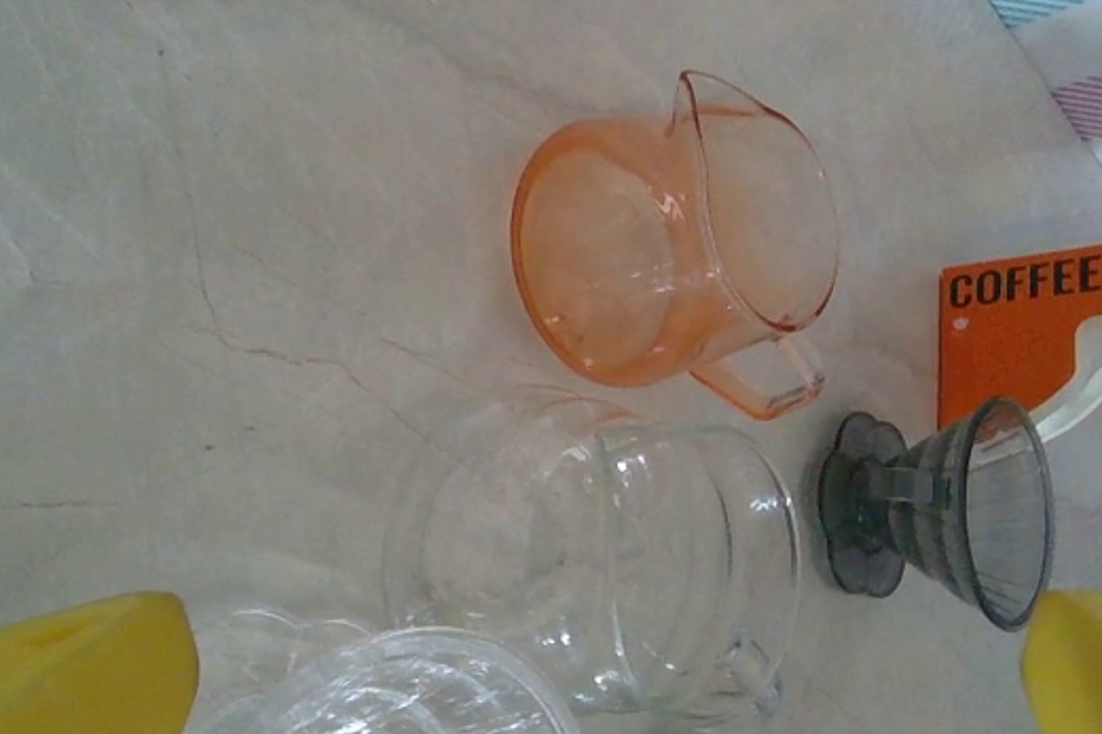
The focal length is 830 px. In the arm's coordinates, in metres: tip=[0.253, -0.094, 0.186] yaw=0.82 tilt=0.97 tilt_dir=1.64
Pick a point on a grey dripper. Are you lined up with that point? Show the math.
Grey dripper: pixel (952, 512)
Spot straight below the gripper: (139, 555)
Offset right in the image ≈ 0.289 m
Offset up in the image ≈ 0.004 m
Image right, in the arm's axes = (cos(yaw), sin(yaw)) = (cos(0.82), sin(0.82)) = (0.682, 0.731)
Image up, in the arm's axes = (-sin(yaw), cos(yaw)) = (-0.731, 0.682)
Move = offset right × image right + offset up × image up = 0.289 × (0.682, 0.731) + 0.004 × (-0.731, 0.682) = (0.194, 0.214) m
New position = tip + move = (0.253, -0.094) + (0.194, 0.214) = (0.447, 0.120) m
Distance to move = √(0.194² + 0.214²) = 0.289 m
Lined up (within 0.02 m)? 0.289 ≥ 0.02, so no
